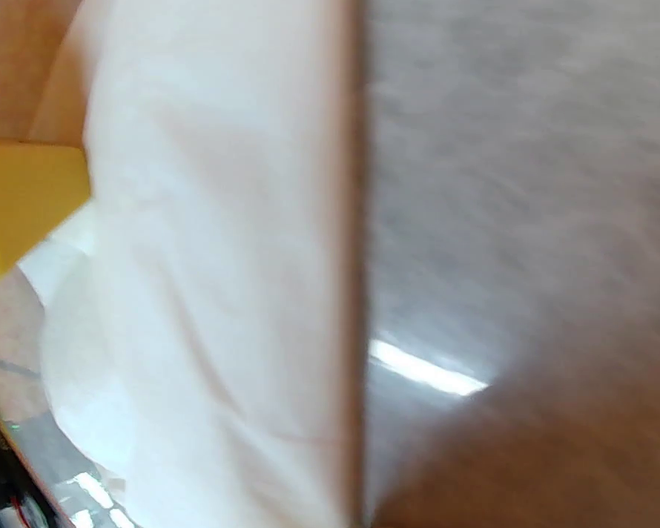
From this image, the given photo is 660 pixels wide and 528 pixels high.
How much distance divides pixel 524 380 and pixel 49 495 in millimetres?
305

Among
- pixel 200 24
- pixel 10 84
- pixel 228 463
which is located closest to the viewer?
pixel 200 24

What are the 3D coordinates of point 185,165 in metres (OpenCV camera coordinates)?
(-0.029, -0.020, 0.096)

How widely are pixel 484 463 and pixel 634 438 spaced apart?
0.082ft

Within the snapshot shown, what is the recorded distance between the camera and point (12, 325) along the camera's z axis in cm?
21.2

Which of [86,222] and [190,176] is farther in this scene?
[86,222]

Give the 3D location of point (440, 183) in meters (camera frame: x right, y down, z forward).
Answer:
(0.016, -0.012, 0.070)

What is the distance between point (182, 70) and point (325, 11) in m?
0.034

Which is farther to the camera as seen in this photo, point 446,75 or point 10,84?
point 10,84

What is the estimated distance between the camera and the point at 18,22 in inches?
6.66

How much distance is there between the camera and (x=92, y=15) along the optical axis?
0.121 m

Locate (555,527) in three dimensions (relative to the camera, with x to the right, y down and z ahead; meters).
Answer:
(0.036, 0.042, 0.066)

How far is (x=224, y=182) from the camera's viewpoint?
92 millimetres

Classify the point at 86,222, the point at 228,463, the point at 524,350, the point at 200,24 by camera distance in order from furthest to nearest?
the point at 86,222 > the point at 228,463 > the point at 200,24 > the point at 524,350

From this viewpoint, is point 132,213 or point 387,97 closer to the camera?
point 387,97

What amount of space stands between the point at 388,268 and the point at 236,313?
3.5cm

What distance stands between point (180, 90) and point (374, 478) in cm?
8.5

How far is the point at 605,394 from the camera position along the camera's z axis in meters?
0.059

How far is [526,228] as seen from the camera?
0.063 m

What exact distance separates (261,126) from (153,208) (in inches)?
1.36

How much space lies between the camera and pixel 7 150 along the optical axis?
0.315ft

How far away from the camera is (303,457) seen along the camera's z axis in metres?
0.094

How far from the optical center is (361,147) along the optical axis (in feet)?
0.251
